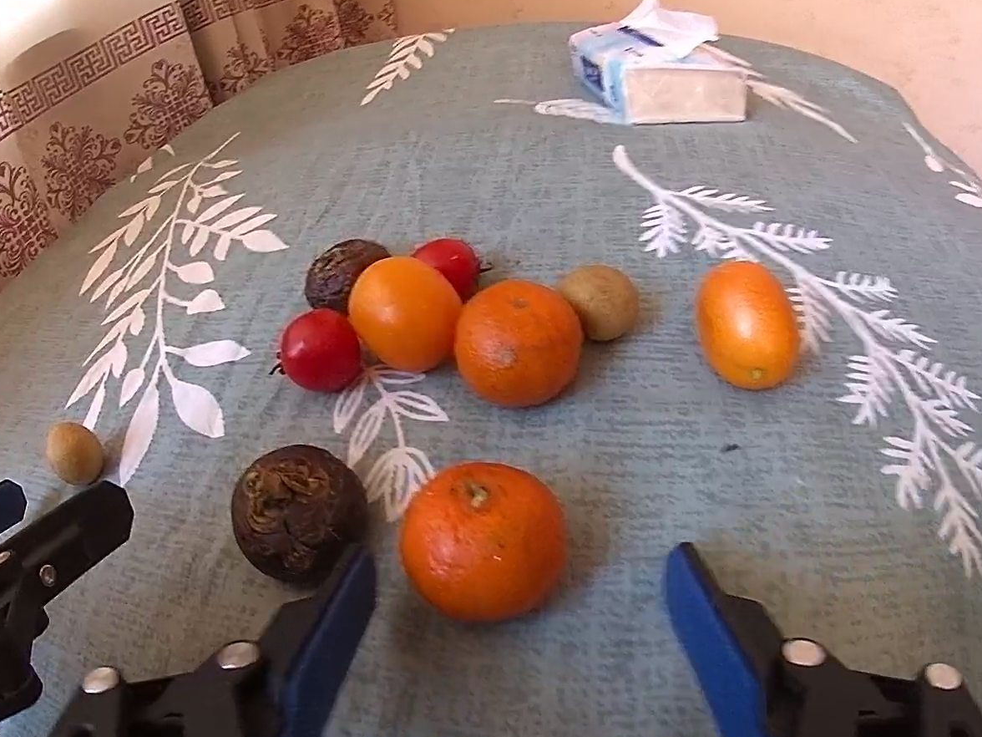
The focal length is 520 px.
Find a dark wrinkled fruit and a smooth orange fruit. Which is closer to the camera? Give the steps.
Dark wrinkled fruit: at (297, 510), depth: about 12.6 cm
Smooth orange fruit: at (406, 313), depth: about 15.9 cm
Comparison: 12.6 < 15.9
Answer: dark wrinkled fruit
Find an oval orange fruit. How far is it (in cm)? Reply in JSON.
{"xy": [748, 324], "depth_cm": 14.1}
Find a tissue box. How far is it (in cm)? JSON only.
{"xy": [656, 75], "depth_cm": 26.4}
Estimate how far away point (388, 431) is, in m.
0.164
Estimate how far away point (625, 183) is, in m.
0.243
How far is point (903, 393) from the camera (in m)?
0.150
